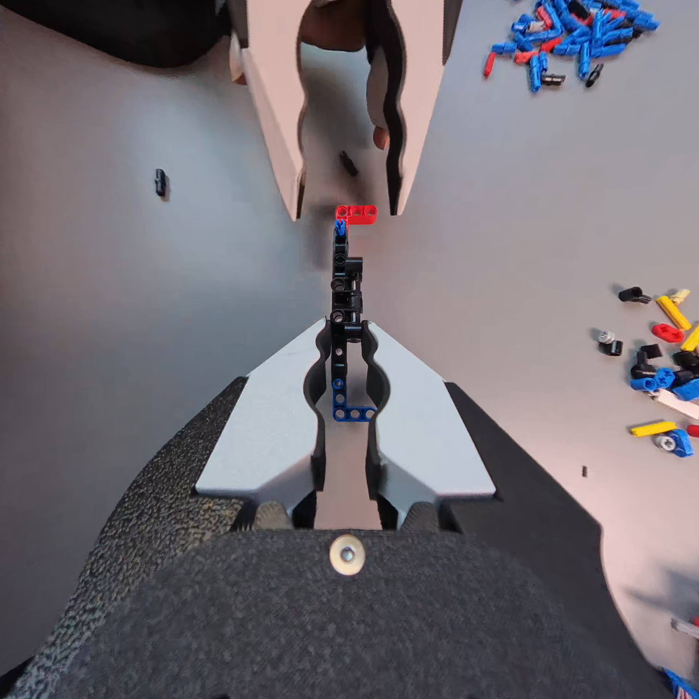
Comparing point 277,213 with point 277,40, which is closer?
point 277,40

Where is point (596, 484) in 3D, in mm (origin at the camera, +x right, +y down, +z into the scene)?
(141, 77, 167)

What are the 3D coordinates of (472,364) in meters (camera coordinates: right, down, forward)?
(0.074, 0.009, 0.176)

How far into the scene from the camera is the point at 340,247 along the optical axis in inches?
5.95

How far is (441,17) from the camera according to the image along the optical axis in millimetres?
124

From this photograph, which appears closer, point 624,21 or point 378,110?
point 378,110

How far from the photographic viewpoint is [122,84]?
0.20 meters

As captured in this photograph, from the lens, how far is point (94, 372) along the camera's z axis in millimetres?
173

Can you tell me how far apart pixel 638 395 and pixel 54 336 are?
0.35m

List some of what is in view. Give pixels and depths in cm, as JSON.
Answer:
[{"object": "lego assembly", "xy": [346, 295], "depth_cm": 14.4}, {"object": "blue L-piece", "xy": [347, 414], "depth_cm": 15.0}, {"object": "red L-piece", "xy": [357, 212], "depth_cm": 16.9}]

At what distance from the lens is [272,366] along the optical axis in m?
0.10

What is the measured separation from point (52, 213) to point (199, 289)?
0.11m

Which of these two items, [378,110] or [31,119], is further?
[31,119]

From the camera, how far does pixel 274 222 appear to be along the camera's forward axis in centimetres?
18.7

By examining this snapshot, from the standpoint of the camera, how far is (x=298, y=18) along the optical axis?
0.11 m

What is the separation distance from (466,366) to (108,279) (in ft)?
0.74

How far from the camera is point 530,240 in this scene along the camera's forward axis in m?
0.19

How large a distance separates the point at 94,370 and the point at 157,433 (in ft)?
0.18
